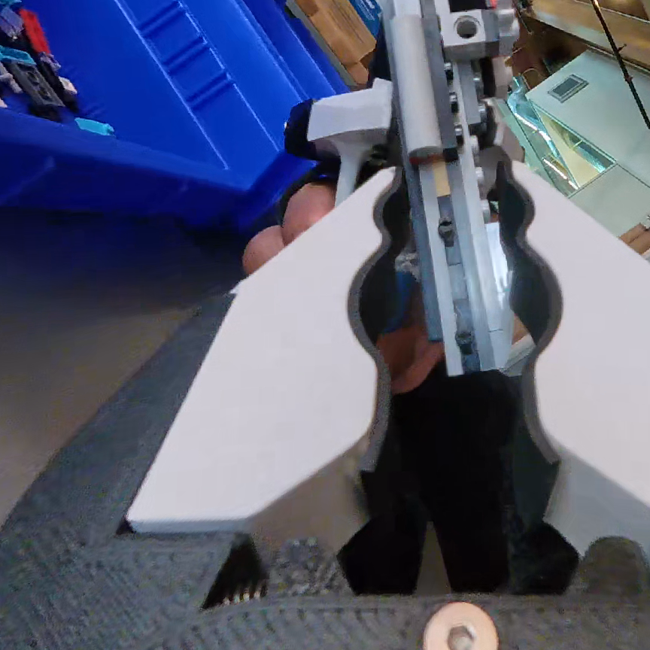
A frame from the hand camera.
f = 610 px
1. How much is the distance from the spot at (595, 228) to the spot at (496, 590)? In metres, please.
Measured in 3D, the distance from the spot at (595, 228) to the spot at (496, 590) is 0.346 m.
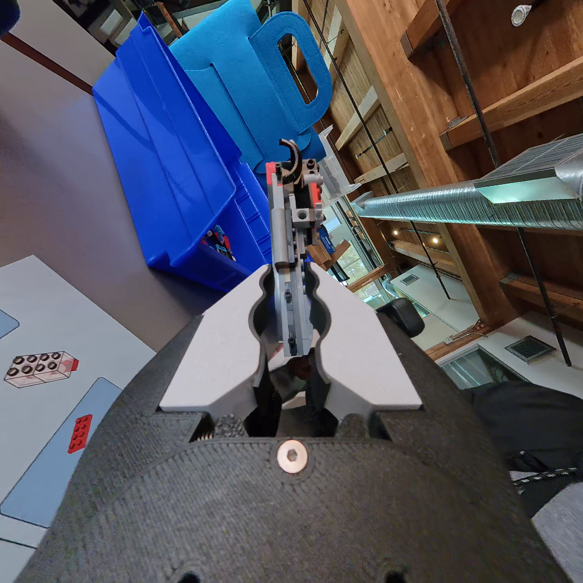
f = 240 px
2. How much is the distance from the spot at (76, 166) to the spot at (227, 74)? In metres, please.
Measured in 3D, the distance from the spot at (76, 166) to the spot at (227, 74) is 0.421 m.
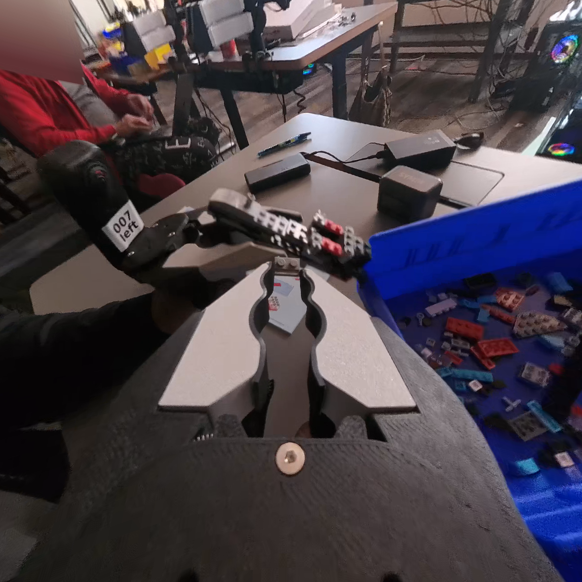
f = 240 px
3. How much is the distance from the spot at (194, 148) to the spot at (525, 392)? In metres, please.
Measured in 3D, the distance from the spot at (194, 148) to the spot at (525, 392) is 1.281 m.
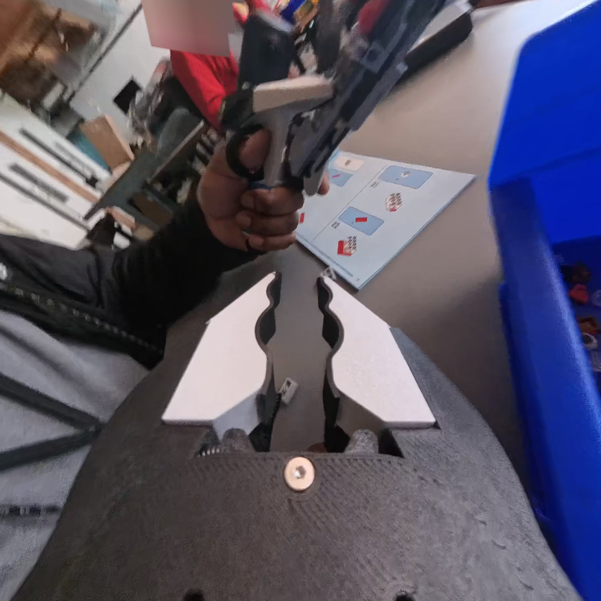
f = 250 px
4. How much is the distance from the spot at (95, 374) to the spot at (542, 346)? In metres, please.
Measured in 3D, the distance from the spot at (95, 374) to the spot at (542, 346) is 0.386 m.
